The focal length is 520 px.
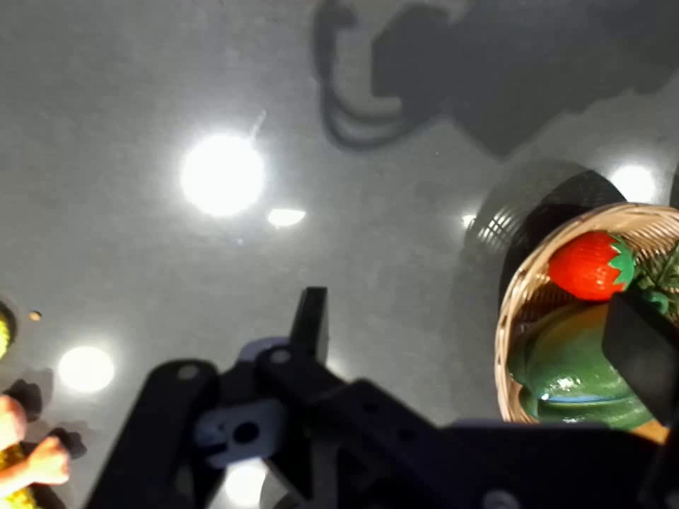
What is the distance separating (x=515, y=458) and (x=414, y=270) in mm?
275

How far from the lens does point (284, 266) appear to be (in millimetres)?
358

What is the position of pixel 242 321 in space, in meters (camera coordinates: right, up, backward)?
(-0.068, -0.047, -0.372)

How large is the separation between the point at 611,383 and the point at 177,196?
286 millimetres

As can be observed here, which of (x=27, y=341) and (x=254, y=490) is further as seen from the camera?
(x=254, y=490)

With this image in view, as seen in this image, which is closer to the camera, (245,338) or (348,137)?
(348,137)

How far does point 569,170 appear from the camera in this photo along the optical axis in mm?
334

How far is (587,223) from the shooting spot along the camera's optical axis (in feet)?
0.982

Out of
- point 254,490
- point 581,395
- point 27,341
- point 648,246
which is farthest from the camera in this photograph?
point 254,490

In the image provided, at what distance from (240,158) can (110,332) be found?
157mm

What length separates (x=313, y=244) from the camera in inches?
13.86

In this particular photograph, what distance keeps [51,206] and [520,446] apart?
0.337 m

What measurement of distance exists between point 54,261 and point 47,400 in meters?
0.112

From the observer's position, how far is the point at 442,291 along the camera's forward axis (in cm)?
36.5

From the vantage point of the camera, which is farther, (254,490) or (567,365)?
(254,490)

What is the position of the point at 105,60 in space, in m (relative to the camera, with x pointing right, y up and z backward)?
(-0.135, 0.112, -0.311)

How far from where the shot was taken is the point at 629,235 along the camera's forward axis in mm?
324

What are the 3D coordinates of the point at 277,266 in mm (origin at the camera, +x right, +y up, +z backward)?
(-42, -8, -358)

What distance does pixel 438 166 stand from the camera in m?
0.333

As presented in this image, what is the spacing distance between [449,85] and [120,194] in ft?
0.713

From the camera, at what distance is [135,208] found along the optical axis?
0.343 m

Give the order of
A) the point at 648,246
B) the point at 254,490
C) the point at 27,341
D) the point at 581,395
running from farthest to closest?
1. the point at 254,490
2. the point at 27,341
3. the point at 648,246
4. the point at 581,395

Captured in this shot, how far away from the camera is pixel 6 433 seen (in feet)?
1.205
